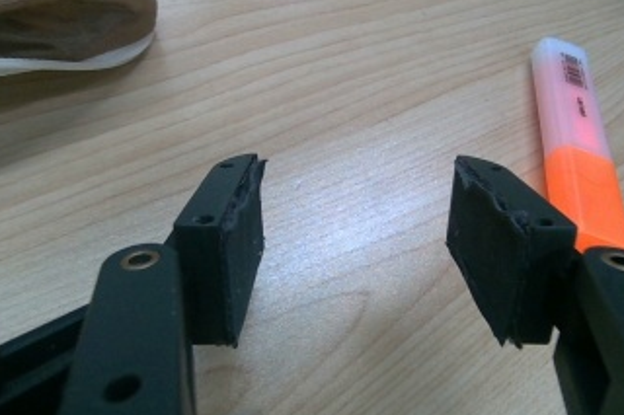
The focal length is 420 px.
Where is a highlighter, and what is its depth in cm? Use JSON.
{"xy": [580, 170], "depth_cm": 15.2}
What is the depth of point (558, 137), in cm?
16.6
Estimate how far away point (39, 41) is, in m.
0.111
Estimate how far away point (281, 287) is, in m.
0.119
